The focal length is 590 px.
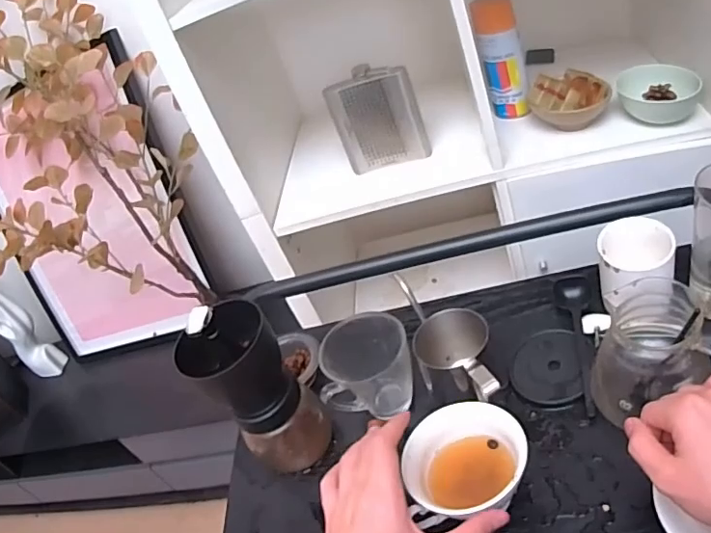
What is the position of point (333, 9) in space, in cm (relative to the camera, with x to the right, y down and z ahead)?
(-5.8, -54.9, 118.2)

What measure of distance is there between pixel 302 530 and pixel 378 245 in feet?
3.233

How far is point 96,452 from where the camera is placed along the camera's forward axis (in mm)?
1421

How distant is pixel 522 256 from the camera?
0.917 metres

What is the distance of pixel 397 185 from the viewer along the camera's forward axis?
0.891m

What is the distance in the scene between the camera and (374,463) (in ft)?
1.358

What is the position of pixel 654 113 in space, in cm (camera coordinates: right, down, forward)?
(44.4, -24.1, 79.6)

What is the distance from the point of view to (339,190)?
0.931 meters

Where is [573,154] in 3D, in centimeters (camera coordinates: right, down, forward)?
(31.7, -17.0, 82.2)

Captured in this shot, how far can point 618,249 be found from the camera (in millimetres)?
551

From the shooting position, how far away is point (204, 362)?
51.5cm

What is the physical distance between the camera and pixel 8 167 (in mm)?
1173

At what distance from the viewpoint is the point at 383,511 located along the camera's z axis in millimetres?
382
